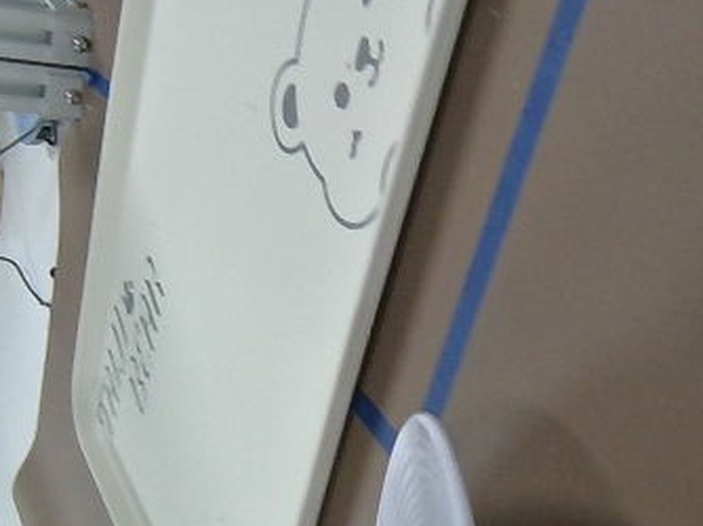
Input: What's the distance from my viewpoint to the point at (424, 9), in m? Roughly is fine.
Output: The depth is 0.31 m.
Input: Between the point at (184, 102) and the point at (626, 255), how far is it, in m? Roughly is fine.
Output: Looks like 0.29 m.
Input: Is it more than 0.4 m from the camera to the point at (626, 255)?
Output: no
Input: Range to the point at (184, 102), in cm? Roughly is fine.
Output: That's 48 cm.
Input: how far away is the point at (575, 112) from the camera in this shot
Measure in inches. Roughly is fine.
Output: Maybe 10 in.
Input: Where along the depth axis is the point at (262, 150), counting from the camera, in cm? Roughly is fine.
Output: Maybe 41 cm.
